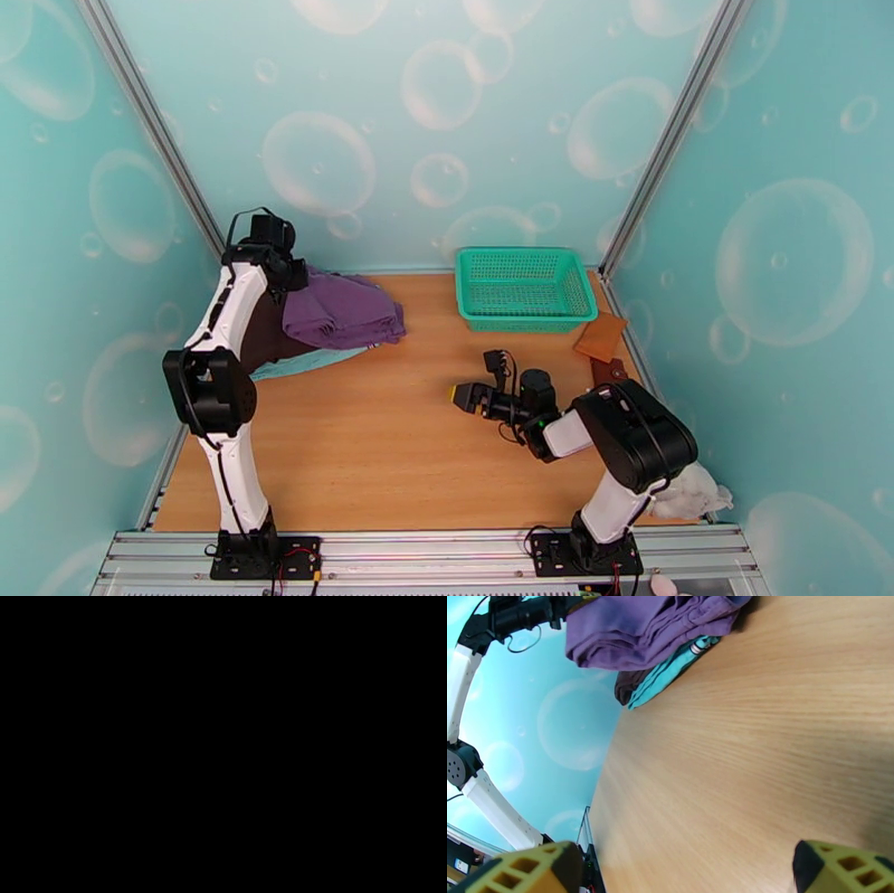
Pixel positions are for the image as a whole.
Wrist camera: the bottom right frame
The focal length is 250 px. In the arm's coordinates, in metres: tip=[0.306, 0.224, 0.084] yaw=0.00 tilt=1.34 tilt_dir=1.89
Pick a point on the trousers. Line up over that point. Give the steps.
Trousers: pixel (665, 605)
Where the gripper would land: (791, 864)
Offset right in the picture ≈ -0.029 m
Offset up in the picture ≈ 0.311 m
Picture right, in the arm's axes = (cos(yaw), sin(yaw)) = (cos(0.00), sin(0.00)) = (1.000, 0.000)
Picture up, in the arm's axes = (-sin(yaw), cos(yaw)) = (0.000, 1.000)
Move = offset right × picture right + offset up × picture up = -0.029 × (1.000, 0.000) + 0.311 × (0.000, 1.000) = (-0.029, 0.311) m
Goal = tip + move = (0.306, 0.224) + (-0.029, 0.311) = (0.277, 0.535) m
Distance to move = √((-0.029)² + 0.311²) = 0.312 m
Lined up already (within 0.02 m)? 0.312 ≥ 0.02, so no
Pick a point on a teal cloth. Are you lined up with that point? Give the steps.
Teal cloth: pixel (665, 673)
Where the gripper would land: (791, 864)
Offset right in the picture ≈ -0.122 m
Offset up in the picture ≈ 0.300 m
Picture right, in the arm's axes = (cos(yaw), sin(yaw)) = (cos(0.00), sin(0.00)) = (1.000, 0.000)
Picture up, in the arm's axes = (-sin(yaw), cos(yaw)) = (0.000, 1.000)
Move = offset right × picture right + offset up × picture up = -0.122 × (1.000, 0.000) + 0.300 × (0.000, 1.000) = (-0.122, 0.300) m
Goal = tip + move = (0.306, 0.224) + (-0.122, 0.300) = (0.184, 0.524) m
Distance to move = √((-0.122)² + 0.300²) = 0.324 m
Lined up (within 0.02 m)? 0.324 ≥ 0.02, so no
